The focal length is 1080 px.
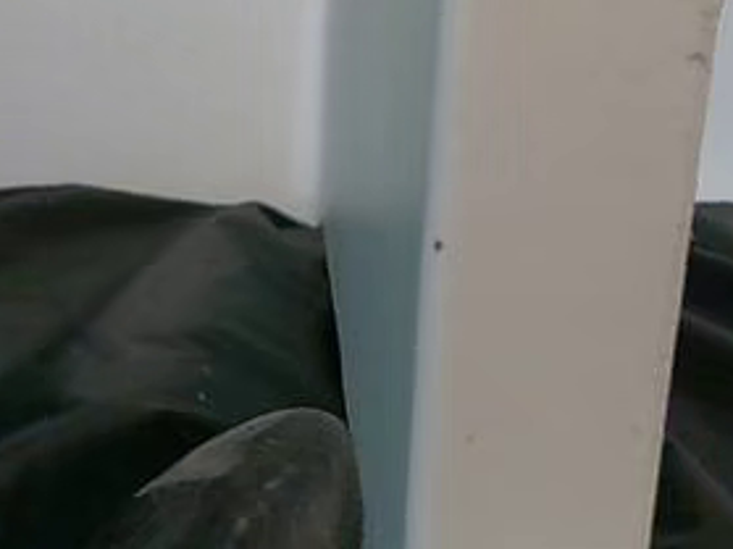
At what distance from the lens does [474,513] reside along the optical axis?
0.547 feet

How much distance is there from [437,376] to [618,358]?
0.028 metres

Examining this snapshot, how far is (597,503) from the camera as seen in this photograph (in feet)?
0.546

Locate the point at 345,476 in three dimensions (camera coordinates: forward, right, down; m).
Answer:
(0.097, -0.002, 0.018)

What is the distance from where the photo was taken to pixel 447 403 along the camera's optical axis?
0.162 m

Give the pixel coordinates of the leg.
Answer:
(524, 206)

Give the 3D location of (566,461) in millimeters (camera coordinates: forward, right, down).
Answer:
(165, 31, 29)

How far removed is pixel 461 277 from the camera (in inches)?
6.17

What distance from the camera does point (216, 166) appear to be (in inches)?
23.10

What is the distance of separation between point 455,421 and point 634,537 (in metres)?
0.036

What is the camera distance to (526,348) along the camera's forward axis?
0.524 ft

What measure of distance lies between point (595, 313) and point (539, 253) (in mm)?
13

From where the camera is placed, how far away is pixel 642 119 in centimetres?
15.0

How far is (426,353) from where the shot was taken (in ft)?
0.524
